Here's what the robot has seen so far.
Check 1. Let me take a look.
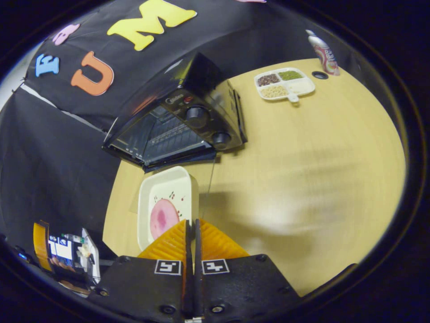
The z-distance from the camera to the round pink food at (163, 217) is 0.176 m.
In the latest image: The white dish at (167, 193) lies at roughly 0.195 m from the camera.
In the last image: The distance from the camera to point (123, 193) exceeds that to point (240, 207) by 0.276 m.
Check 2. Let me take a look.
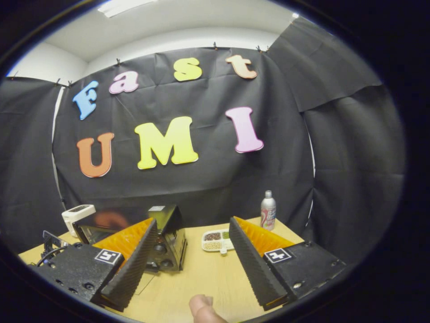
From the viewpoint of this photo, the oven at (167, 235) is 0.295 m away.
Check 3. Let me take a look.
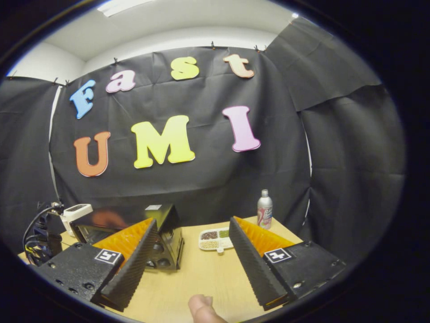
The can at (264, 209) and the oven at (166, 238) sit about 0.378 m from each other.
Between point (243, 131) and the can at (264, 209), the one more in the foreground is the can at (264, 209).
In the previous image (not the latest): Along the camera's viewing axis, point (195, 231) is 0.604 m out.
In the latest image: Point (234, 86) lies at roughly 0.806 m from the camera.
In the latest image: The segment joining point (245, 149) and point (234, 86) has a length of 0.472 m.
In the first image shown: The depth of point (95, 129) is 0.803 m.
